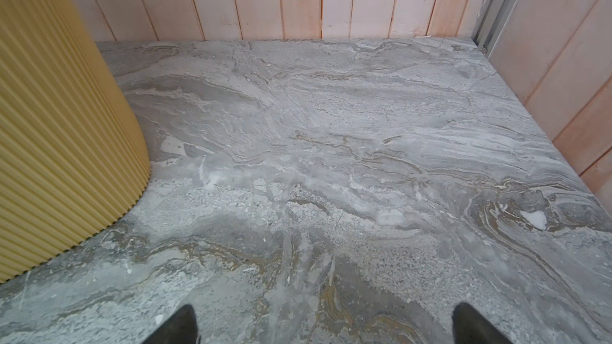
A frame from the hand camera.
To bring the fingertips to the yellow lattice bin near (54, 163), the gripper must move 18 centimetres left, 1 centimetre up and 9 centimetres forward.
